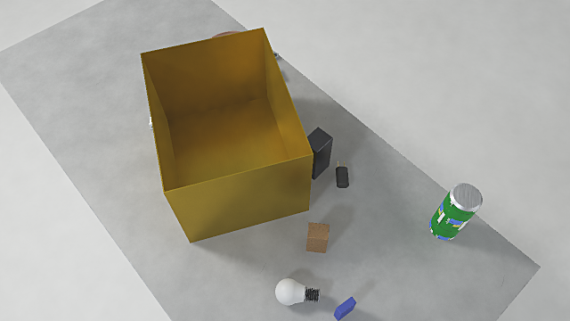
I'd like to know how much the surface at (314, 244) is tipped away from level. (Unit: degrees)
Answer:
90 degrees
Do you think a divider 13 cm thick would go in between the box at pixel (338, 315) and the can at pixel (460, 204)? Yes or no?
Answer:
yes
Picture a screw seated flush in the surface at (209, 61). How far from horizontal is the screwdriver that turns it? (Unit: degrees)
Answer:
0 degrees
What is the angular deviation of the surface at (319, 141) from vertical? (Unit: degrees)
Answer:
89 degrees
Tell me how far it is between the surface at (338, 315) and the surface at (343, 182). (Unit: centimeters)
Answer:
26 cm
